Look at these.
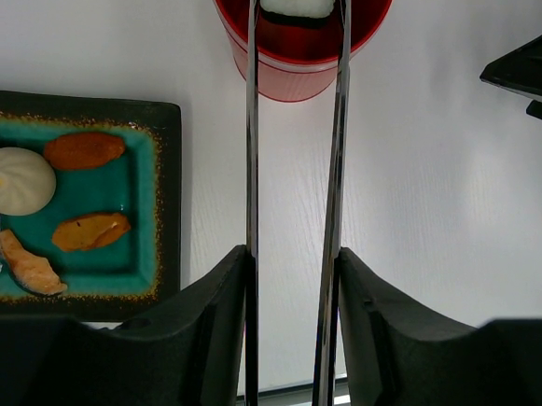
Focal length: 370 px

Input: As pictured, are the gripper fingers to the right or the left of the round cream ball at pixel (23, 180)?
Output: right
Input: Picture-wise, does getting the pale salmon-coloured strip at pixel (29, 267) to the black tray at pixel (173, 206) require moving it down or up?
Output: up
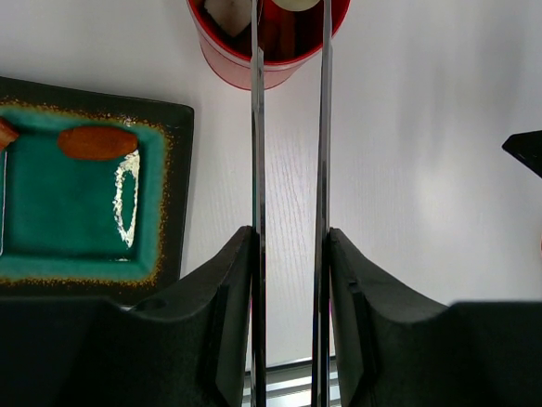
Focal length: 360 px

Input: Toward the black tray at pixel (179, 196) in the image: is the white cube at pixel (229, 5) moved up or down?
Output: down
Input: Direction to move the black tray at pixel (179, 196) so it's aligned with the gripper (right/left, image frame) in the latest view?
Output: right
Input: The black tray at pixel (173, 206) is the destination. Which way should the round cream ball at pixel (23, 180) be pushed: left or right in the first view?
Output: right
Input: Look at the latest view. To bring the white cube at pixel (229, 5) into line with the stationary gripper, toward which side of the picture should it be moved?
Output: right
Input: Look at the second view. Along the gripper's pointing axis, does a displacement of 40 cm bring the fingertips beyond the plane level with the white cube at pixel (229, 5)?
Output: yep
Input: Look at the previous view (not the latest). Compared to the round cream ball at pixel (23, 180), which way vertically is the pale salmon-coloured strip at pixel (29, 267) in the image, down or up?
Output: down
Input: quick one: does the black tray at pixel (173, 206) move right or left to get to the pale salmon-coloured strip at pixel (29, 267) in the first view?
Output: left
